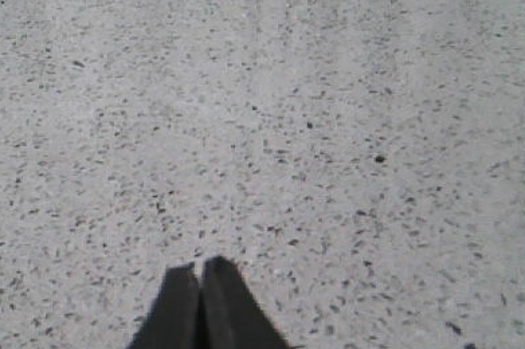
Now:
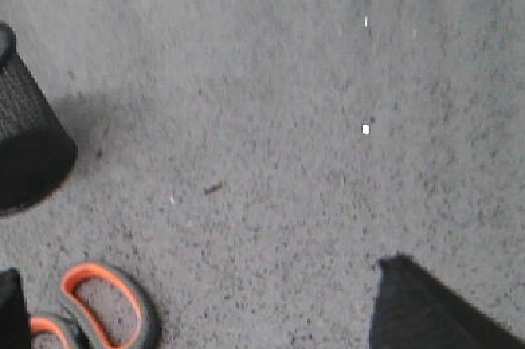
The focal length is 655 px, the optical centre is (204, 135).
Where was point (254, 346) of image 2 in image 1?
[49, 120]
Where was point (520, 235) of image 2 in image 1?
[385, 36]
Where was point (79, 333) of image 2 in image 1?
out of view
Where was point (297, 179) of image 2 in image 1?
out of view
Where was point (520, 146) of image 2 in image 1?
out of view
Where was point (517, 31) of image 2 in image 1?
out of view
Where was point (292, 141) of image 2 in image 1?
out of view
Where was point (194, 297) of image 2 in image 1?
out of view
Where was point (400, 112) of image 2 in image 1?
out of view
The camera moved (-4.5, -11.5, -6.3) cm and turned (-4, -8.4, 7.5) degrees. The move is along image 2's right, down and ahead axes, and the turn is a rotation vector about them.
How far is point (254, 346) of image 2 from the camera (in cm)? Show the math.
In image 1: (49, 120)
Lens distortion: small
Without the rotation = (49, 120) rotated by (4, 8.4, -7.5) degrees = (144, 89)
Shift in y = 89 - 346 = -257 px
Pixels from centre = 89 - 135 = -46 px
Depth = (focal length × move down - pixels from centre × move ahead) / shift = (655 × (-11.5) - (-46) × (-6.3)) / (-257) = (-7532.5 - 289.8) / (-257) = -7822.3 / (-257) = 30.4 cm
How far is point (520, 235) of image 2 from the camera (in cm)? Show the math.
In image 1: (385, 36)
Lens distortion: small
Without the rotation = (385, 36) rotated by (4, 8.4, -7.5) degrees = (478, -49)
Shift in y = -49 - 235 = -284 px
Pixels from centre = -49 - 135 = -184 px
Depth = (focal length × move down - pixels from centre × move ahead) / shift = (655 × (-11.5) - (-184) × (-6.3)) / (-284) = (-7532.5 - 1159.2) / (-284) = -8691.7 / (-284) = 30.6 cm
